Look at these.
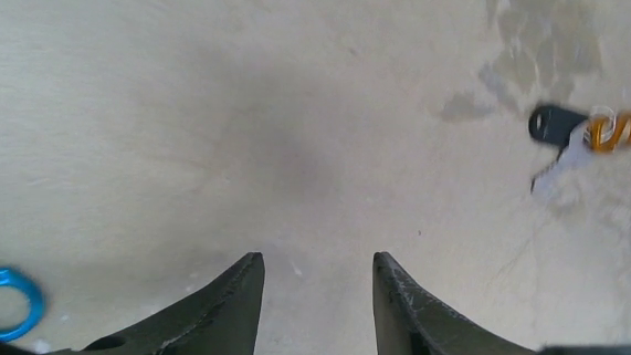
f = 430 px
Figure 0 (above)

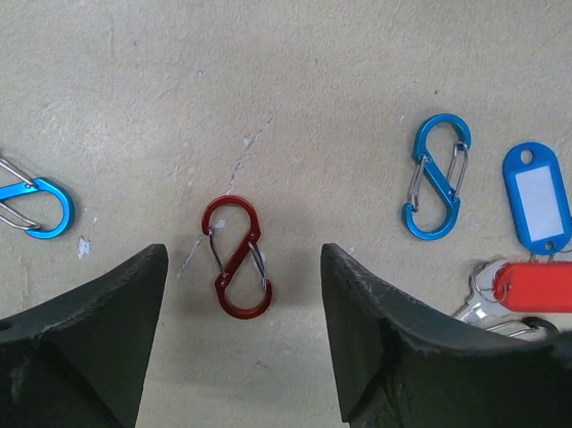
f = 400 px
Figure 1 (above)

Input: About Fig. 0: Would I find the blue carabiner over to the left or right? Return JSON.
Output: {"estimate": "left"}
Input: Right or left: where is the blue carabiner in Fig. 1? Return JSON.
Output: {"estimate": "right"}
